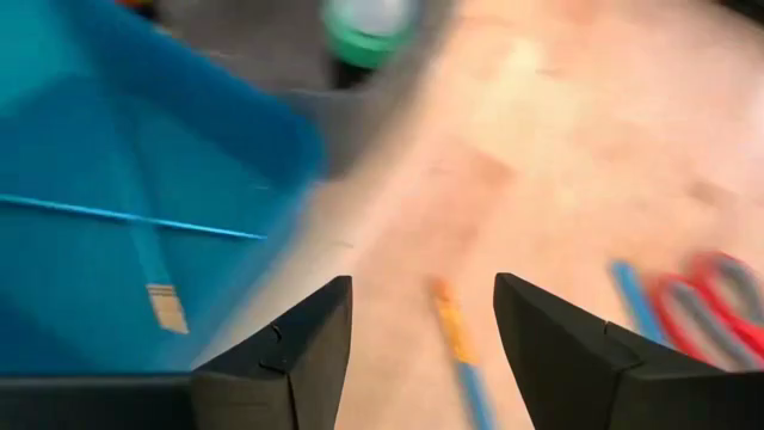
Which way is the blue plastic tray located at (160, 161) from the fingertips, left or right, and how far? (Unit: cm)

12.9 centimeters left

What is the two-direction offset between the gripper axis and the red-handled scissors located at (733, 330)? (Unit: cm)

18.2 centimeters right and 7.5 centimeters down

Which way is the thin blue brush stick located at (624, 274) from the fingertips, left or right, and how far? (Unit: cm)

12.8 centimeters right

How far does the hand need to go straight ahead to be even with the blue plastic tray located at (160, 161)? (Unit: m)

0.104 meters

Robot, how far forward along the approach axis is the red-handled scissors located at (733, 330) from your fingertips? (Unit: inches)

3.3 inches

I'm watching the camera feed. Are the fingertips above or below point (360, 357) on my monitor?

above

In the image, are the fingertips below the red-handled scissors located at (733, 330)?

no

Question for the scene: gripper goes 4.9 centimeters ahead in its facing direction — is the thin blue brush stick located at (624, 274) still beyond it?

yes

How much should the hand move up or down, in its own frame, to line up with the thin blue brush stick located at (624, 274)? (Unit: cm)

5.0 centimeters down

